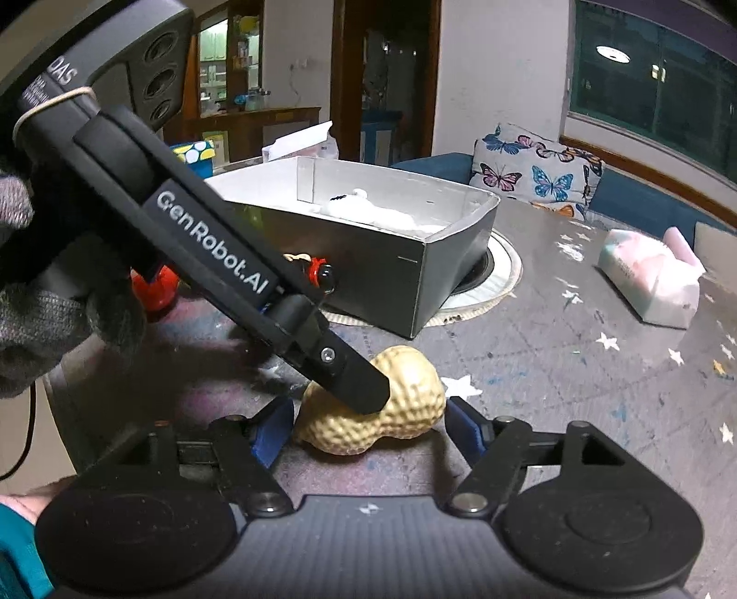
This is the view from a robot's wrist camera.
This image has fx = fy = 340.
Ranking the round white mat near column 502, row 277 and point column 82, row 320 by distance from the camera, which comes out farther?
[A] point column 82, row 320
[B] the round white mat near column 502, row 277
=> [B]
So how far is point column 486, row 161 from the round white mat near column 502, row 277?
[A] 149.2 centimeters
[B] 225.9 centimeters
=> [A]
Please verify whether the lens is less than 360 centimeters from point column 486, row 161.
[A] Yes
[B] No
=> [A]
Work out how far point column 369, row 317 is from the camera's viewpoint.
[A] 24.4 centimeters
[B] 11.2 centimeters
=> [A]
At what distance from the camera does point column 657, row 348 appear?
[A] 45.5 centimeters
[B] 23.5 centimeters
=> [B]
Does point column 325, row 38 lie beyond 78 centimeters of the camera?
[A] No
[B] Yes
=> [B]
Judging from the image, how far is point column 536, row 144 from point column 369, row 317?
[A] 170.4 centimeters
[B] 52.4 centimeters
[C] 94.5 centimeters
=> [A]
